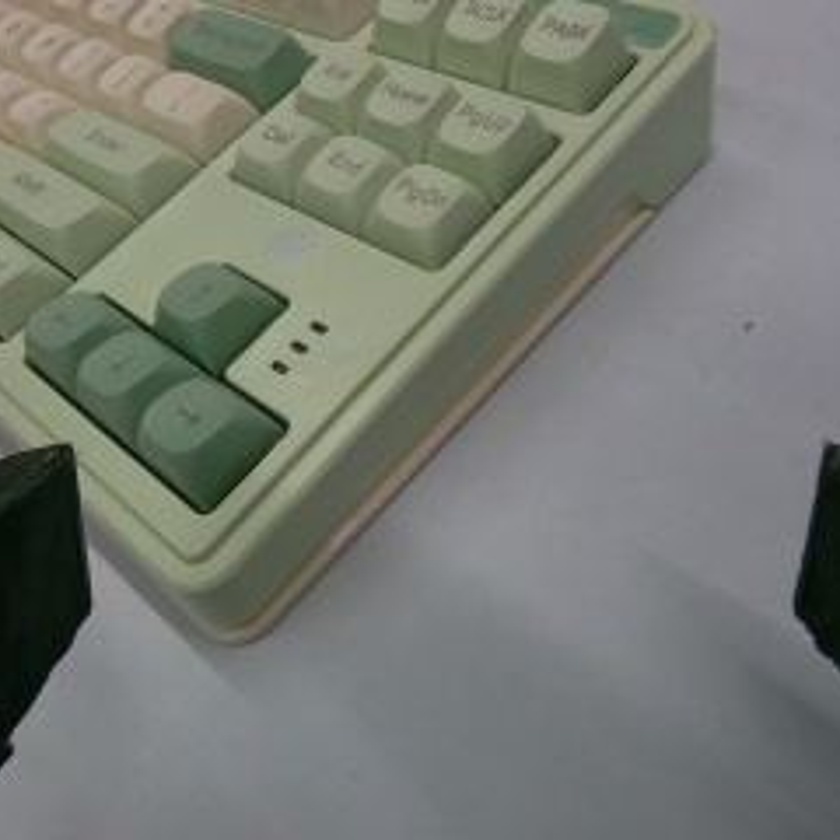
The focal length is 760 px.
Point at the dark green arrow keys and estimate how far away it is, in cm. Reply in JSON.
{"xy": [155, 358], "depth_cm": 12.8}
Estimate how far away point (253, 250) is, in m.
0.15
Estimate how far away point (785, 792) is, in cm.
10.0
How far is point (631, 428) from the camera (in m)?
0.14
